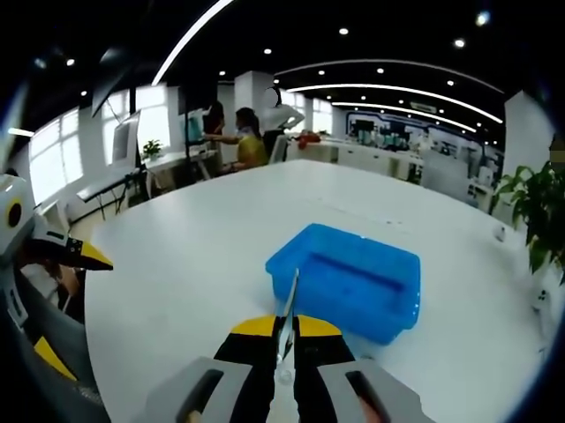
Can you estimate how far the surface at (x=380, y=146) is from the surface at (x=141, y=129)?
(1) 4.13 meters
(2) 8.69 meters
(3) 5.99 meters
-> 3
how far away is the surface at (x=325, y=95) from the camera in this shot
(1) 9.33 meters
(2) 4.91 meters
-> 2
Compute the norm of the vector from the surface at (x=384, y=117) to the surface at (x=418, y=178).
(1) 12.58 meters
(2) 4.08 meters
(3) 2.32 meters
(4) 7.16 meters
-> 3
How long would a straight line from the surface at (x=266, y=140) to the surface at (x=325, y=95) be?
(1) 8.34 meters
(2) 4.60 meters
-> 2
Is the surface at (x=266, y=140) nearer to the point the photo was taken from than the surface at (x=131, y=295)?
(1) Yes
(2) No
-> 2
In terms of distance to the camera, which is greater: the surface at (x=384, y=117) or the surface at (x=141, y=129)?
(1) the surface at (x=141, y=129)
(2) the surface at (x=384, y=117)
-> 2
